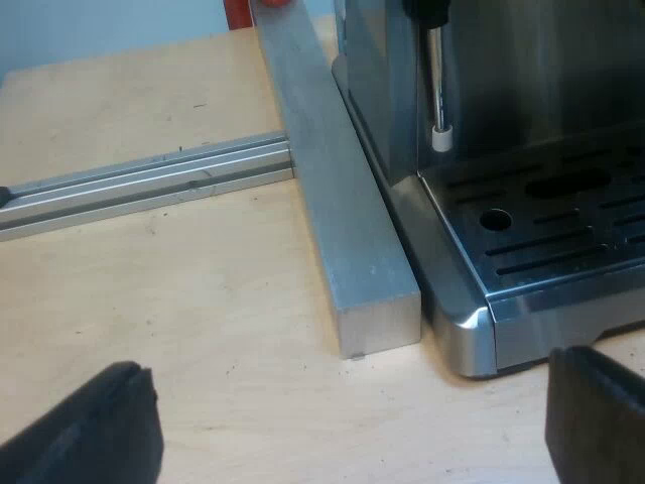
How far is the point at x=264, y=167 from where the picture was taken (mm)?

roughly 494 mm

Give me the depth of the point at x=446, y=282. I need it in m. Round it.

roughly 0.35 m

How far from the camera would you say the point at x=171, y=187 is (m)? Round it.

roughly 0.49 m

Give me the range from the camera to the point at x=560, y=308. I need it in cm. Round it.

roughly 33 cm

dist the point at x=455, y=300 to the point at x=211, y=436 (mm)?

roughly 159 mm

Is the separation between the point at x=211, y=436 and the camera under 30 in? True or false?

true

